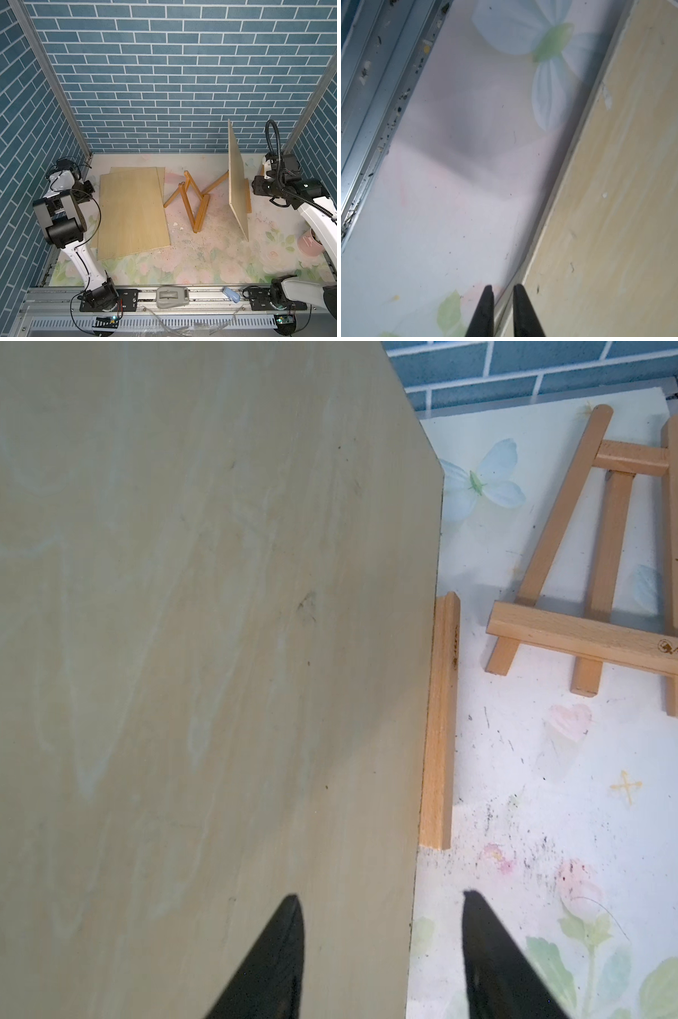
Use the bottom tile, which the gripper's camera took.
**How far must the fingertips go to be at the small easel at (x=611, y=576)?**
about 38.2 cm

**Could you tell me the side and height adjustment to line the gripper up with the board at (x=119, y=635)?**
left: 7.4 cm, then up: 5.3 cm

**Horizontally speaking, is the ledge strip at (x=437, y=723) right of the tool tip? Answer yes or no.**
yes

